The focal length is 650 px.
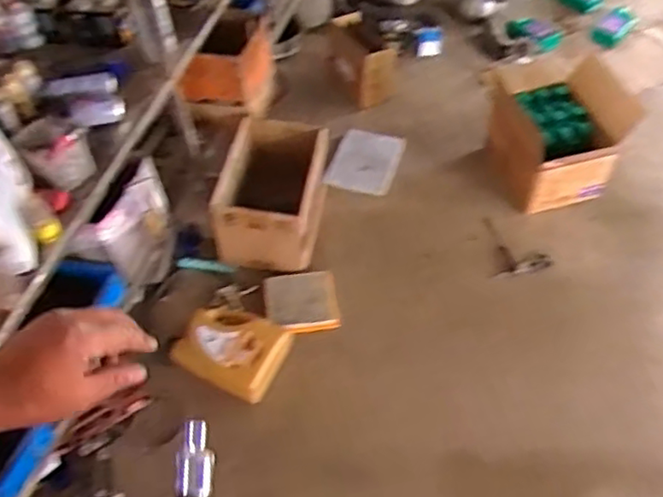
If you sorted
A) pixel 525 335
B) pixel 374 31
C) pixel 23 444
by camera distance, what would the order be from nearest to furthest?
1. pixel 23 444
2. pixel 525 335
3. pixel 374 31

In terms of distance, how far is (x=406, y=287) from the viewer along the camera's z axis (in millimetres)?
1976

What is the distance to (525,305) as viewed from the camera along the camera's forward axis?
1920mm

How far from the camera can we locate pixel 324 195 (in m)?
2.134

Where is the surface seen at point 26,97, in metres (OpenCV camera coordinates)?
(-0.733, -0.363, 1.553)

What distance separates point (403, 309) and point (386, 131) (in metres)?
0.867

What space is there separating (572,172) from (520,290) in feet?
1.425

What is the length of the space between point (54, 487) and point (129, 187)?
29.52 inches

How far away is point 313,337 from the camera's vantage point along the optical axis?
76.09 inches

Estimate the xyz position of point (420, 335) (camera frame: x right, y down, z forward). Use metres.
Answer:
(0.263, 0.256, 1.905)

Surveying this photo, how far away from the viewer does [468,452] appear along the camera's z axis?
1.682 m

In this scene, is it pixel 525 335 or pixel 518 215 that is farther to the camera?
pixel 518 215

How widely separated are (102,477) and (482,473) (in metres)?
0.948

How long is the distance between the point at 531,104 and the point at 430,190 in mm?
453

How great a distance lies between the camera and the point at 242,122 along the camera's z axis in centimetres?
202.5

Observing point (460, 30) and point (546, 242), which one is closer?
point (546, 242)

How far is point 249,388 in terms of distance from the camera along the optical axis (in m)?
1.671

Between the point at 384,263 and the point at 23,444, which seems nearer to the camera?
the point at 23,444

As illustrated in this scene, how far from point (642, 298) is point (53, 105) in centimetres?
171.3

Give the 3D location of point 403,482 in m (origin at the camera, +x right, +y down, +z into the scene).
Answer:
(0.184, 0.598, 1.648)

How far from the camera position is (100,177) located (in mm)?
1572

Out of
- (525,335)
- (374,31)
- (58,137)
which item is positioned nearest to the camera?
(58,137)

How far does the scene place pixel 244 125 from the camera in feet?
6.626
